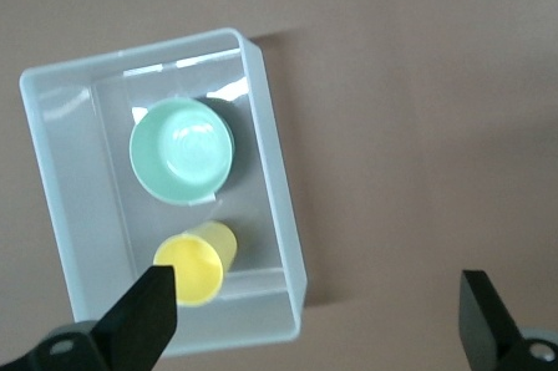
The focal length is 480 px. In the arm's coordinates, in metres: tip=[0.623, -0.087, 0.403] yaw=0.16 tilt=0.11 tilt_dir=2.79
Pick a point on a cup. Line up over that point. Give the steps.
Cup: at (201, 254)
Spot straight below the gripper: (374, 153)
Offset right in the picture ≈ -0.184 m
Offset up in the picture ≈ -0.099 m
Picture right, in the arm's axes = (cos(yaw), sin(yaw)) = (cos(0.16), sin(0.16)) = (0.987, 0.159)
Picture up, in the arm's axes = (-sin(yaw), cos(yaw)) = (-0.159, 0.987)
Move = offset right × picture right + offset up × picture up = -0.184 × (0.987, 0.159) + (-0.099) × (-0.159, 0.987) = (-0.166, -0.127) m
Target = tip + move = (0.623, -0.087) + (-0.166, -0.127) = (0.457, -0.214) m
Distance to move = √((-0.166)² + (-0.127)²) = 0.209 m
Lined up to begin with (within 0.02 m)? 0.209 ≥ 0.02, so no
